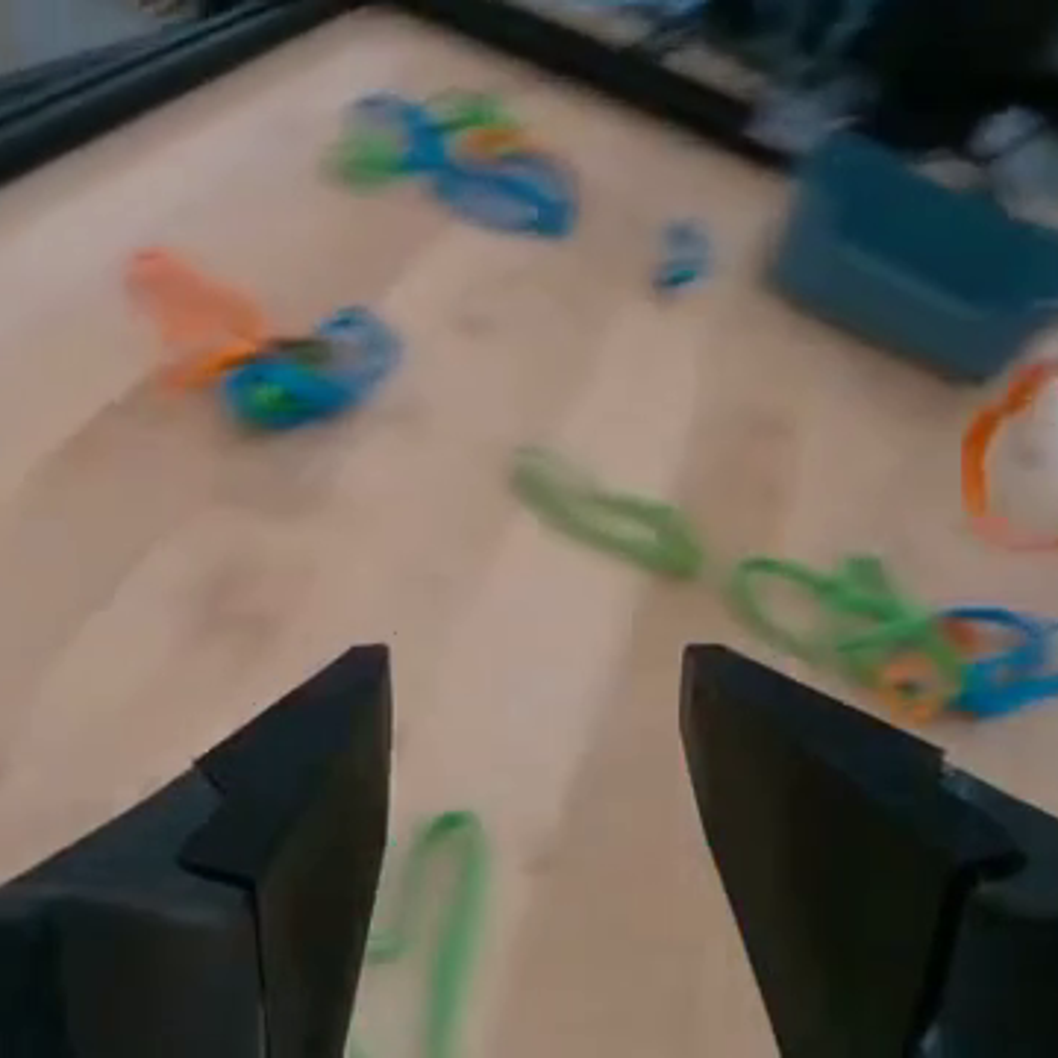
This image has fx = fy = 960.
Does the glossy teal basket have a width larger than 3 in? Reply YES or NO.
YES
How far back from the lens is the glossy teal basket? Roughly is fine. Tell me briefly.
In camera coordinates, the glossy teal basket has a depth of 21 in.
